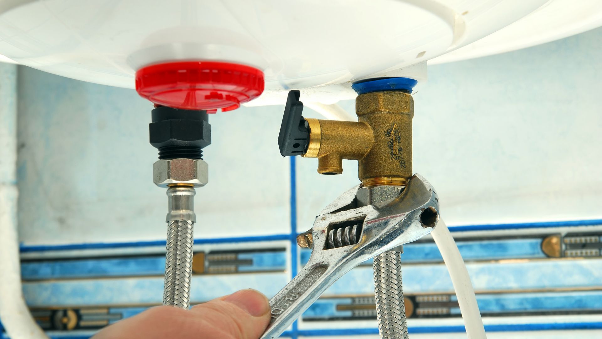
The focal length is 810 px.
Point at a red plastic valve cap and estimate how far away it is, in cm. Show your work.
Position in the image: (200, 85)
Endpoints: (136, 84), (262, 85)
Apparent size = sqrt((262 - 136)**2 + (85 - 84)**2) = 126 px
Actual size ~ 5.3 cm
Depth = focal length * actual size / apparent size = 810 * 5.3 / 126 = 34.1 cm
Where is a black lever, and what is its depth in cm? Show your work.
Position in the image: (293, 128)
Endpoints: (293, 155), (294, 90)
Apparent size = sqrt((294 - 293)**2 + (155 - 90)**2) = 65 px
Actual size ~ 3.1 cm
Depth = focal length * actual size / apparent size = 810 * 3.1 / 65 = 38.6 cm
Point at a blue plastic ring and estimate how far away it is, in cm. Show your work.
Position in the image: (384, 85)
Endpoints: (351, 87), (417, 83)
Apparent size = sqrt((417 - 351)**2 + (87 - 83)**2) = 66 px
Actual size ~ 3.3 cm
Depth = focal length * actual size / apparent size = 810 * 3.3 / 66 = 40.5 cm
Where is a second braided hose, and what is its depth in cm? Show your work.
Position in the image: (389, 296)
Endpoints: (386, 251), (393, 338)
Apparent size = sqrt((393 - 386)**2 + (338 - 251)**2) = 87 px
Actual size ~ 4.4 cm
Depth = focal length * actual size / apparent size = 810 * 4.4 / 87 = 41.0 cm
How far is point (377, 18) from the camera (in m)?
0.312
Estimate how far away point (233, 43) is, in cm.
32.3
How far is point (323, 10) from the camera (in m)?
0.304
